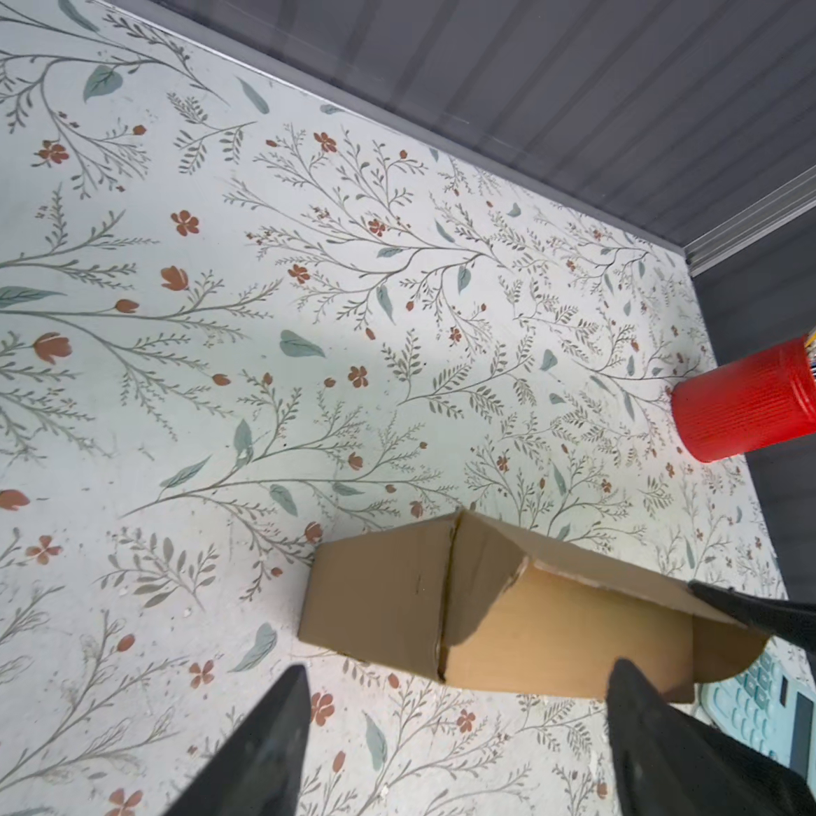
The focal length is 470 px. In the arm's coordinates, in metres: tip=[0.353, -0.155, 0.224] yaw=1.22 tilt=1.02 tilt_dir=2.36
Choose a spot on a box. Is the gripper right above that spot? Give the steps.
Box: pixel (459, 599)
Spot straight below the gripper: (233, 665)
Error right in the picture ≈ 0.037 m
Error up in the picture ≈ 0.022 m
Picture right, in the arm's axes = (cos(yaw), sin(yaw)) = (cos(1.22), sin(1.22)) = (0.344, 0.939)
Picture up, in the arm's axes = (-sin(yaw), cos(yaw)) = (-0.939, 0.344)
Move = error right × picture right + error up × picture up = 0.037 × (0.344, 0.939) + 0.022 × (-0.939, 0.344) = (-0.008, 0.042) m
Target = tip + move = (0.353, -0.155) + (-0.008, 0.042) = (0.345, -0.113) m
Distance to move = √((-0.008)² + 0.042²) = 0.043 m
Lined up (within 0.02 m)? 0.043 ≥ 0.02, so no
